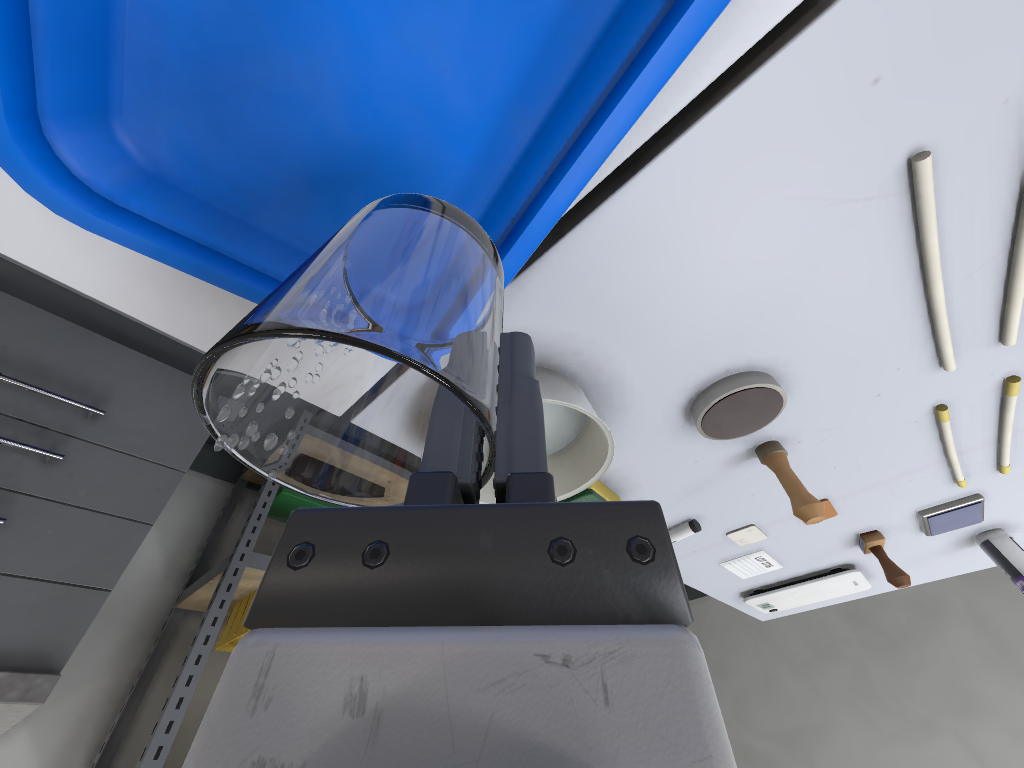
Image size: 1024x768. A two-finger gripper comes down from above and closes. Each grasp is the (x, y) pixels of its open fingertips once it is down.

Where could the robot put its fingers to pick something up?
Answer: [[907, 299], [955, 274]]

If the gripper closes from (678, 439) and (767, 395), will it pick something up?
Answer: No

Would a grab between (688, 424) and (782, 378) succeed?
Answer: Yes

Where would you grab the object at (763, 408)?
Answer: [[688, 425], [783, 379]]

